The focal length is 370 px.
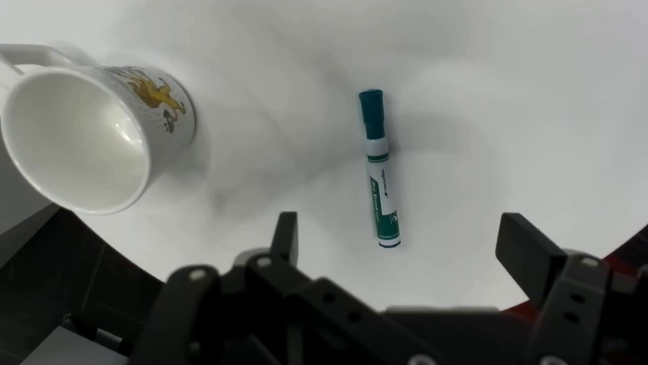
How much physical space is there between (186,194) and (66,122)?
11.7cm

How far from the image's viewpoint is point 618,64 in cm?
26.2

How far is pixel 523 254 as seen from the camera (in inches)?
5.50

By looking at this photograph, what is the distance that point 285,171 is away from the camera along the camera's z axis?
319 millimetres

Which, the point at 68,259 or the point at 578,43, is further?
the point at 68,259

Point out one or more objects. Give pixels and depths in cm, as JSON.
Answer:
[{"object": "pen", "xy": [381, 173], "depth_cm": 29.4}]

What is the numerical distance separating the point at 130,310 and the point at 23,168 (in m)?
1.313

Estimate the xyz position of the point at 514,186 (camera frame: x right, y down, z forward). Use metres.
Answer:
(0.153, 0.002, 0.306)

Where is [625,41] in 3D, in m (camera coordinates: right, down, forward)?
(0.205, -0.098, 0.255)

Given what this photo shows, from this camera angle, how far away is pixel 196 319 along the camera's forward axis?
0.089 metres

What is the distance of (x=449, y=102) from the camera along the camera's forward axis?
0.283m

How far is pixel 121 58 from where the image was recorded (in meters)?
0.291

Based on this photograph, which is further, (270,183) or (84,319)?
(84,319)

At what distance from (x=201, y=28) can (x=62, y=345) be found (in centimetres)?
150.6

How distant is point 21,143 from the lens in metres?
0.223

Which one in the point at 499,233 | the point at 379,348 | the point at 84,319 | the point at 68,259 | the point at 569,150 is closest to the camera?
the point at 379,348

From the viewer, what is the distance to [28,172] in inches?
9.01

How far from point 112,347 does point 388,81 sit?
5.254ft
